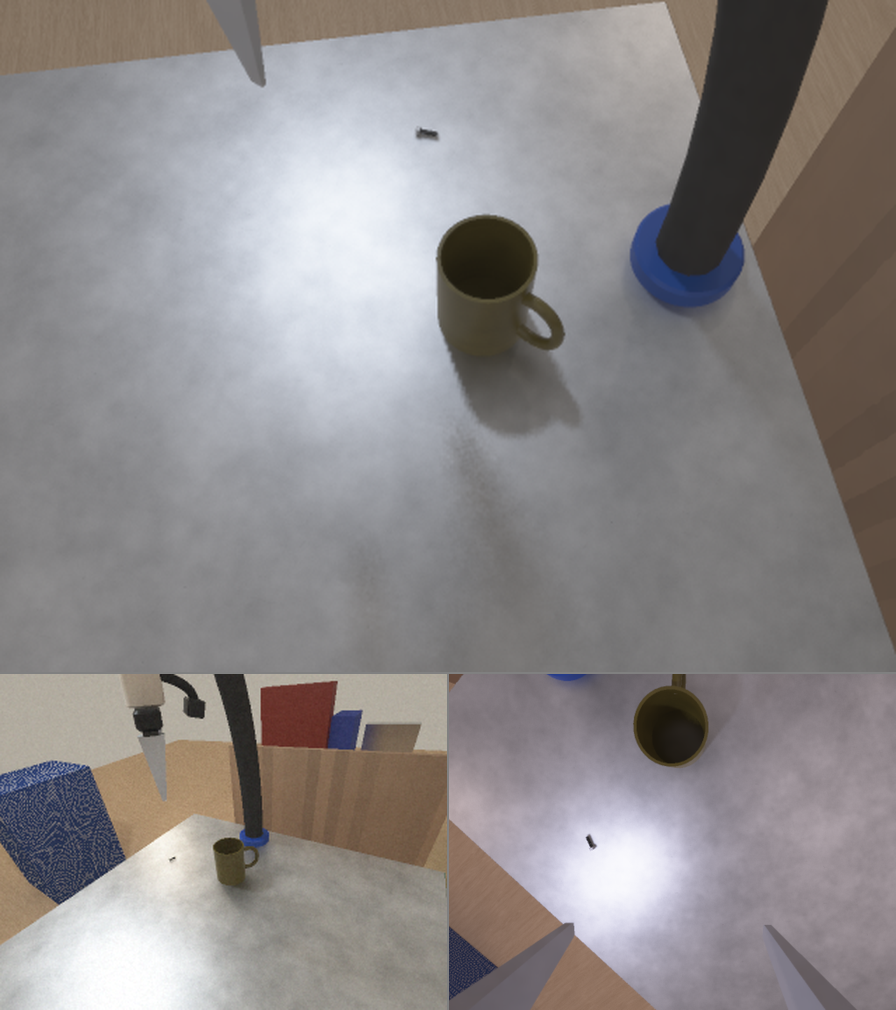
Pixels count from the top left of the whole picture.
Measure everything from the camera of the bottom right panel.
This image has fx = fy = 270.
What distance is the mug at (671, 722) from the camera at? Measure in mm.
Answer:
341 mm
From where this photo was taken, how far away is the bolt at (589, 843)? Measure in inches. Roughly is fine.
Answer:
15 in
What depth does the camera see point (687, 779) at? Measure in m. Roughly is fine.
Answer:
0.36 m
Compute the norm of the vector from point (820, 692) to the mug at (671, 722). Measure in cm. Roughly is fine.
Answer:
18 cm
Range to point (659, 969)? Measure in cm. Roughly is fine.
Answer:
44 cm
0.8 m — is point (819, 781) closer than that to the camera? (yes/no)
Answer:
yes
